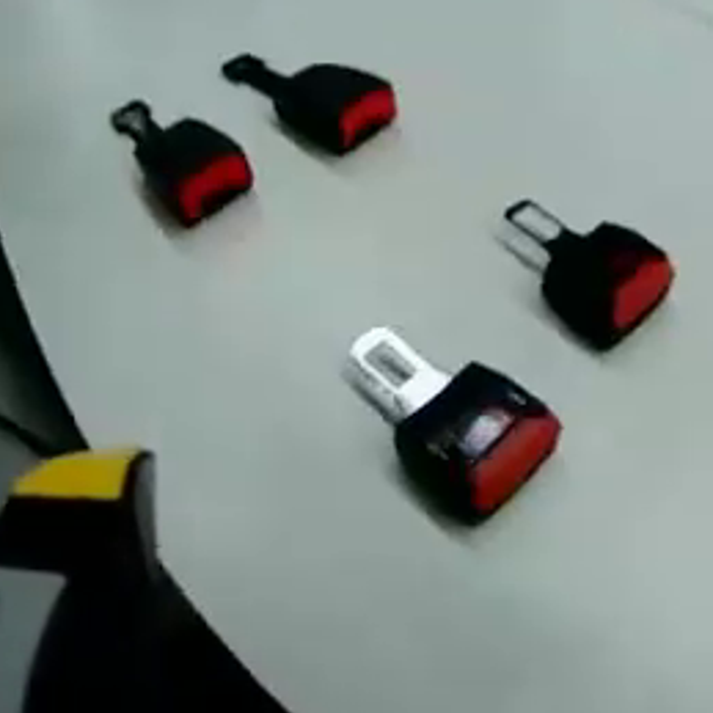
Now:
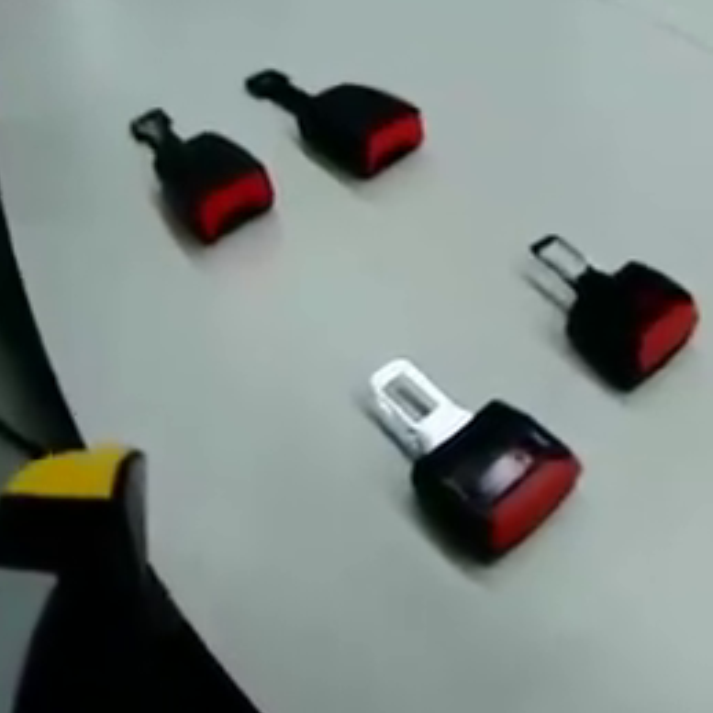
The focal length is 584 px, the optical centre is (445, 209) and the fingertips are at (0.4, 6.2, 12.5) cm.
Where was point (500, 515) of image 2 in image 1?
[482, 476]
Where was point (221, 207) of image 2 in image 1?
[201, 191]
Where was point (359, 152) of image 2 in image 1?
[334, 130]
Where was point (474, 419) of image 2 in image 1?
[453, 382]
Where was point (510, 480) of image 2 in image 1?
[490, 440]
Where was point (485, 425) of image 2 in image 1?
[464, 387]
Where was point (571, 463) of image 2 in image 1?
[550, 421]
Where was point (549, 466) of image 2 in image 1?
[528, 425]
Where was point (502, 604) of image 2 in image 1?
[489, 568]
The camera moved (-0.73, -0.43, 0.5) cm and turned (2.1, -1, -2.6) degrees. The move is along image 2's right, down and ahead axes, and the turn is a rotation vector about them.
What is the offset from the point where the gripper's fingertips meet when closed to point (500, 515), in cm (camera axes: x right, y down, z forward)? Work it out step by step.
In image 1: (482, 476)
Lens distortion: too large to triangulate
Depth ≈ 17.9 cm
Right of the camera ≈ 1.9 cm
Down from the camera ≈ 10.4 cm
From the fingertips = (right, down, depth) − fingertips = (1.9, 10.4, 17.9) − (0.4, 6.2, 12.5) = (1.5, 4.2, 5.4) cm
Between the fingers? no
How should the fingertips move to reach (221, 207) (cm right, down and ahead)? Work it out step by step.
In image 1: (201, 191)
Lens distortion: too large to triangulate
Depth ≈ 29.1 cm
Right of the camera ≈ -11.8 cm
Down from the camera ≈ -0.1 cm
From the fingertips = (right, down, depth) − fingertips = (-11.8, -0.1, 29.1) − (0.4, 6.2, 12.5) = (-12.2, -6.3, 16.6) cm
Between the fingers? no
